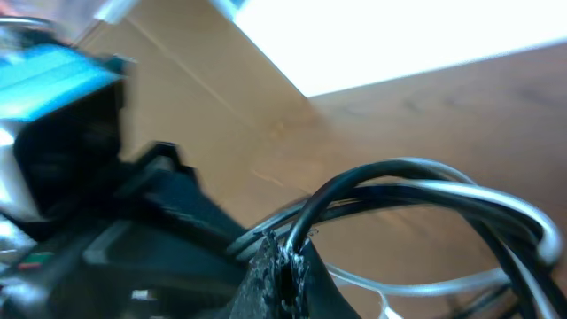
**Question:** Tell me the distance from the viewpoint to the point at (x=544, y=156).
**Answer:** Around 32.3 cm.

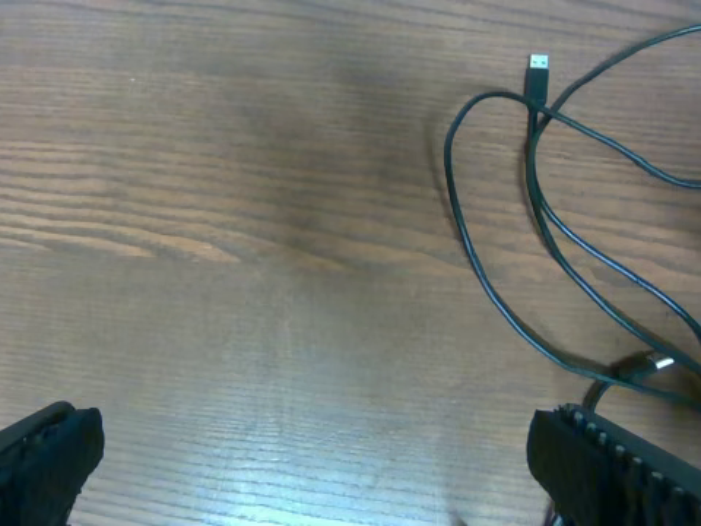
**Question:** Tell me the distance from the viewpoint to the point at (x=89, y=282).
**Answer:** Around 31.5 cm.

